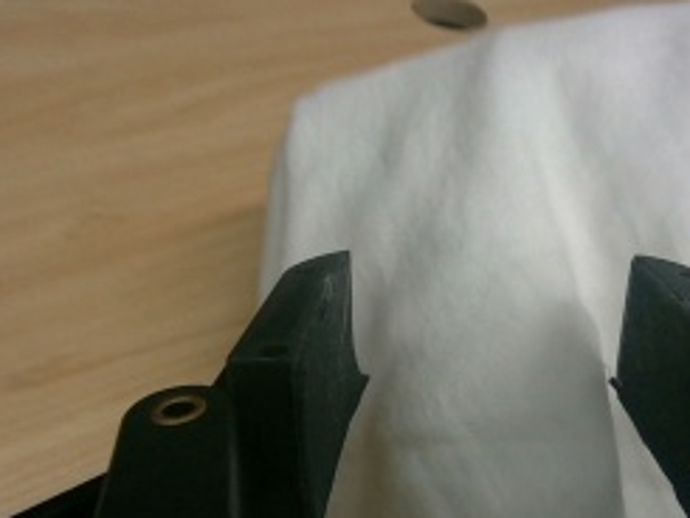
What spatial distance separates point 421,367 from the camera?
0.123 metres

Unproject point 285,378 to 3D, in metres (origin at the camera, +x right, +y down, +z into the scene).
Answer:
(-0.007, 0.015, 0.076)

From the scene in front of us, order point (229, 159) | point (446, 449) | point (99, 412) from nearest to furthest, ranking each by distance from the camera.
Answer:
1. point (446, 449)
2. point (99, 412)
3. point (229, 159)

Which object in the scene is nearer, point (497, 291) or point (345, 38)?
point (497, 291)

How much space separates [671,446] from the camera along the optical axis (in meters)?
0.083

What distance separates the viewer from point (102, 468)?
18.0cm

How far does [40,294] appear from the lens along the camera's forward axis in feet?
0.729

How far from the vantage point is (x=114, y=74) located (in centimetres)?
31.8

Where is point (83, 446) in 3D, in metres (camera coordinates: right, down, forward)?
(-0.074, 0.054, 0.185)

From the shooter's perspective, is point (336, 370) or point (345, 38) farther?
point (345, 38)

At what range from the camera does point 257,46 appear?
0.348 m

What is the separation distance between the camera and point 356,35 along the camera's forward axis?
366 millimetres

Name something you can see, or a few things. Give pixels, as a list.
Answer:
- cloth [682, 159]

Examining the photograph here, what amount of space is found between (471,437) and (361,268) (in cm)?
5.4

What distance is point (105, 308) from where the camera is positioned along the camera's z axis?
219 mm

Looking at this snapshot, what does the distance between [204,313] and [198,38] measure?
7.56 inches

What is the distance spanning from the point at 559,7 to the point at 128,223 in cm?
33.5

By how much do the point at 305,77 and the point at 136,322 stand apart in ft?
0.560
